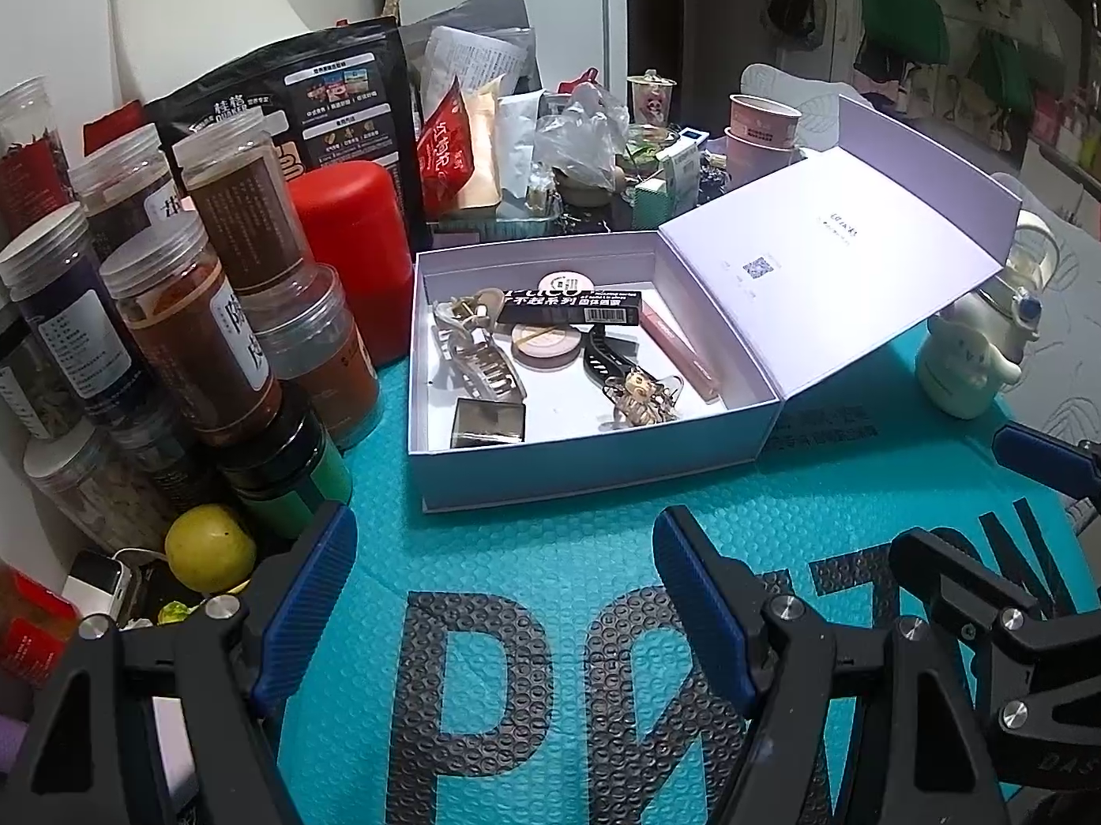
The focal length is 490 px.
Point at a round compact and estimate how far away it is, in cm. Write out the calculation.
Position in the image: (535, 345)
Opposite edges: (511, 346), (580, 348)
Apparent size = sqrt((580 - 511)**2 + (348 - 346)**2) = 69 px
Physical size ~ 5.3 cm
Distance = focal length * physical size / apparent size = 490 * 5.3 / 69 = 37.6 cm
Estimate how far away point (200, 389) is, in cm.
21.3
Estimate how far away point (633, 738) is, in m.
0.182
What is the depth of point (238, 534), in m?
0.247
